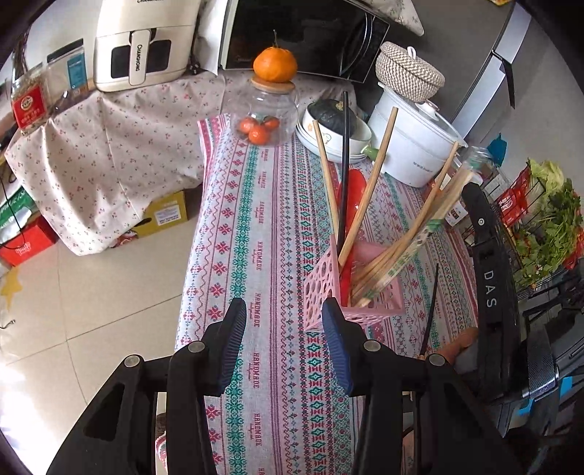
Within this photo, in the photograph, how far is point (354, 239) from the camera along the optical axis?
18.4 cm

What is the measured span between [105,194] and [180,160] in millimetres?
226

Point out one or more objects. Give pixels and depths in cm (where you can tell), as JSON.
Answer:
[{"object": "white pot", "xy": [412, 145], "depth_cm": 38.7}, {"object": "pink holder", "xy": [352, 292], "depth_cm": 24.0}, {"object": "glass jar", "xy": [268, 109]}, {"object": "table", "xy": [233, 219], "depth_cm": 31.3}]

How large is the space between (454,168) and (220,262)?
519mm

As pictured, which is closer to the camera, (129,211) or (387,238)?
(387,238)

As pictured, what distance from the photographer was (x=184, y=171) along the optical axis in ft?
1.852

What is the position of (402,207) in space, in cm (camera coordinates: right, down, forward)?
(25.8, -8.5, 43.9)

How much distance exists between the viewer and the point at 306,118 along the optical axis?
15.72 inches

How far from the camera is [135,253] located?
1.821ft

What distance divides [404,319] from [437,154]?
0.358m

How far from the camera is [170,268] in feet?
1.858

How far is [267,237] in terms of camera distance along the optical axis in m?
0.311

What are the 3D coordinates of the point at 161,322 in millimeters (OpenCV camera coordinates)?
(-318, 195, 487)

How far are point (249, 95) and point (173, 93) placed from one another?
193 millimetres

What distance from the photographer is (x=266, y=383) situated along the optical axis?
0.700 feet

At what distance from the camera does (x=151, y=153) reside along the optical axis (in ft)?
1.501

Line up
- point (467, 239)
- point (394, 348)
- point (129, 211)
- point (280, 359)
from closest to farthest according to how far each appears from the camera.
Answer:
point (280, 359) → point (394, 348) → point (129, 211) → point (467, 239)

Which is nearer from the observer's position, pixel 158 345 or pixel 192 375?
pixel 192 375
